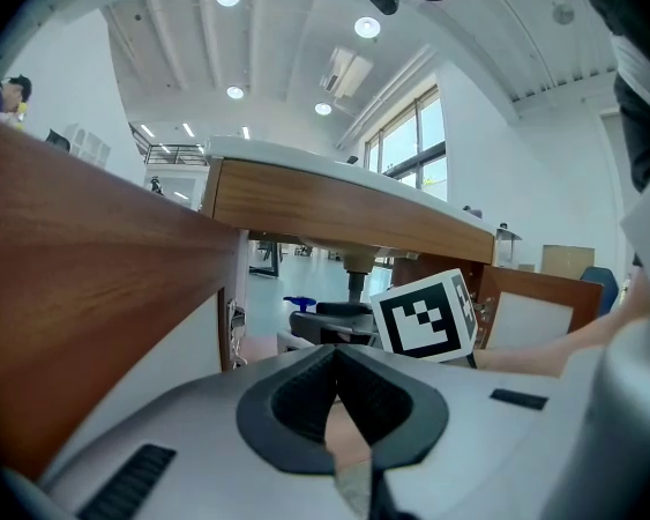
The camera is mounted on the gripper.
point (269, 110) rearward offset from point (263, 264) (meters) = 2.40
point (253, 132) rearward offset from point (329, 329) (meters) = 5.43
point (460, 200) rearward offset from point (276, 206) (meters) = 2.02
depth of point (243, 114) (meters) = 5.27
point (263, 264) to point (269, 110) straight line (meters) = 6.41
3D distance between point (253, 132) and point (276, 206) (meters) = 7.82
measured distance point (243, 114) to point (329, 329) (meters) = 8.32
